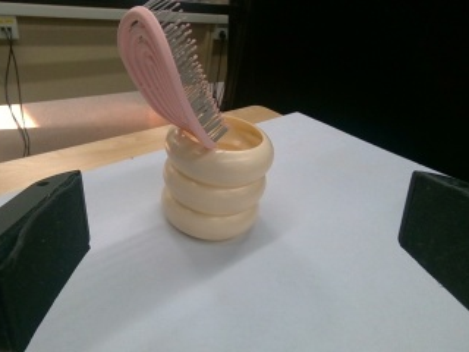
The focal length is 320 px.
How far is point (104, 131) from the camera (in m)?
1.948
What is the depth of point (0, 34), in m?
1.192
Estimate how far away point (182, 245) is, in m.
0.307
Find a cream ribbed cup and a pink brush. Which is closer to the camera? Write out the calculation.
Cream ribbed cup: pixel (214, 178), depth ≈ 27.1 cm
Pink brush: pixel (156, 46), depth ≈ 19.7 cm
Comparison: 19.7 < 27.1
Answer: pink brush
